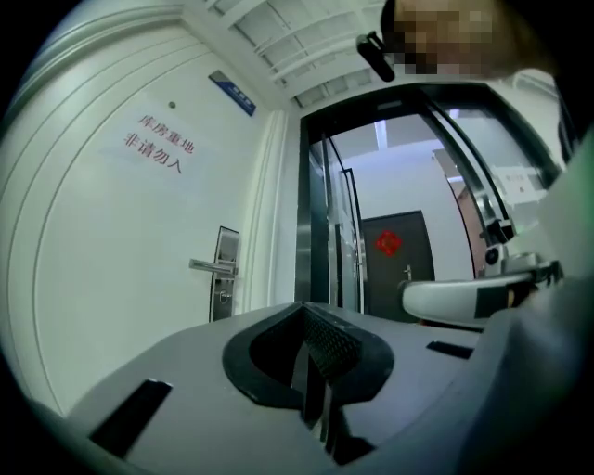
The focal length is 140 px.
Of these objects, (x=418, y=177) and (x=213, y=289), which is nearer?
(x=213, y=289)

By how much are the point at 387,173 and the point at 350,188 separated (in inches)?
89.81

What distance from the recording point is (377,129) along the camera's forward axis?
2.51 metres

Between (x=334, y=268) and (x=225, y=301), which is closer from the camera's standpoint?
(x=225, y=301)

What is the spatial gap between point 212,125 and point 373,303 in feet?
10.09

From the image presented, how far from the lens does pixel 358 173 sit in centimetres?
310.8

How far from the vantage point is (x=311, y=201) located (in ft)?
2.29

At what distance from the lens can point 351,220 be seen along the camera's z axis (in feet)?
3.95

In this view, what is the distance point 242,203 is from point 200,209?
0.14 m

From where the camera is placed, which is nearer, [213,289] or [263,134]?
[213,289]

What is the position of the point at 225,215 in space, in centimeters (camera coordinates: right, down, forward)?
(-20.3, -5.9, 36.0)

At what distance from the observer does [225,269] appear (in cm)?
32.1

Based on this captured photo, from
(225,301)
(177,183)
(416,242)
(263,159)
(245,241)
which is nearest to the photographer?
(177,183)

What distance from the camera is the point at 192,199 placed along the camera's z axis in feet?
0.92

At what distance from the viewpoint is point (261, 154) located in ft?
1.66

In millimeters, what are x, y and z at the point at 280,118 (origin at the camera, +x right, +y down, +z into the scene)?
(-97, -654, 631)

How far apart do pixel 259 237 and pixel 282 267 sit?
16.5 centimetres

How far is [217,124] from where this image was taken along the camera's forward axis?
1.115 feet

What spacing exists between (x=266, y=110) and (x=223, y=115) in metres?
0.34

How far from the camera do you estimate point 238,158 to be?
1.353 feet

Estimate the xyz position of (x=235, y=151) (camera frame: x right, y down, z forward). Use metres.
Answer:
(-0.211, -0.287, 0.404)

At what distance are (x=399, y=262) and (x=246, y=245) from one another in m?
2.86

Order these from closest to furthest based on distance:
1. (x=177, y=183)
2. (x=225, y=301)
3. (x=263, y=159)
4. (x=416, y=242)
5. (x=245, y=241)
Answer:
(x=177, y=183), (x=225, y=301), (x=245, y=241), (x=263, y=159), (x=416, y=242)
